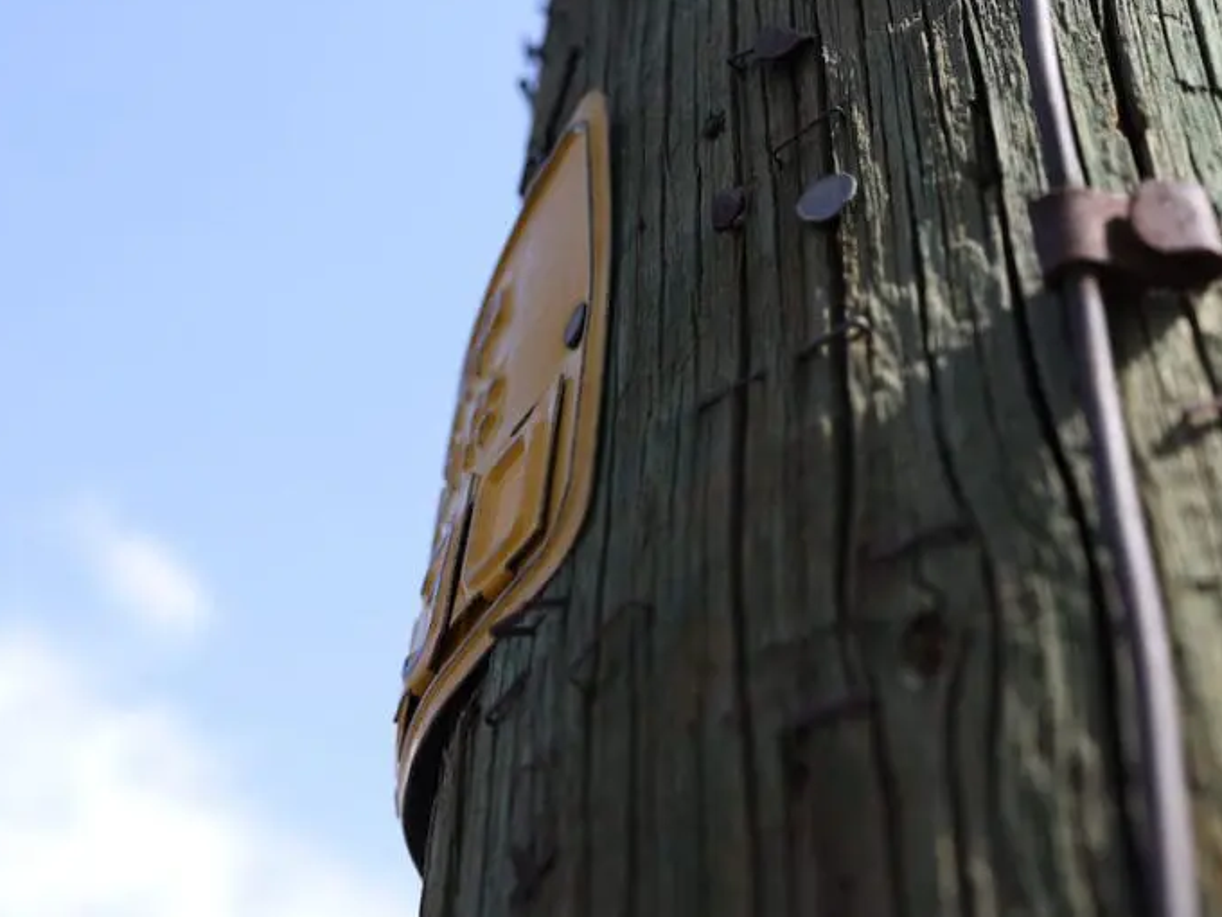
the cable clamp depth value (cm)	47.0
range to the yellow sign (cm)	59.3
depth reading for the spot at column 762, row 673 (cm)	46.0
